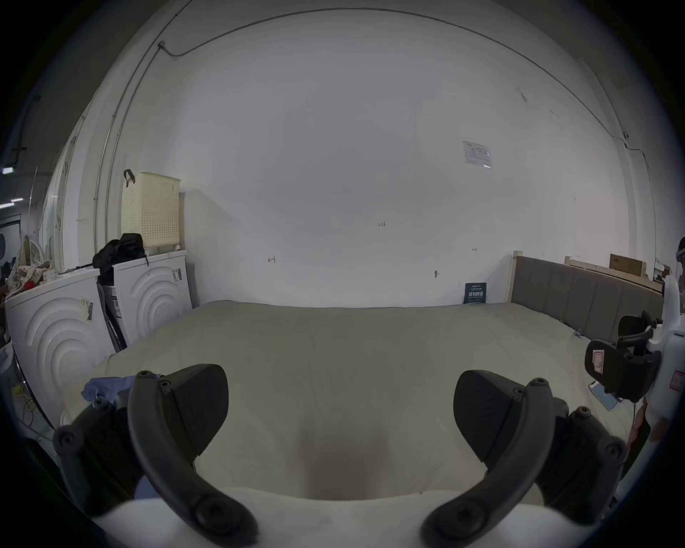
3D dist the spot at (395,393) to the spot at (291,151):
124.9 cm
more remote of the spot at (357,344) and the spot at (291,151):
the spot at (291,151)
proximity winner the spot at (442,350) vs the spot at (167,275):
the spot at (442,350)
the spot at (395,393) observed depth:
44.5 cm
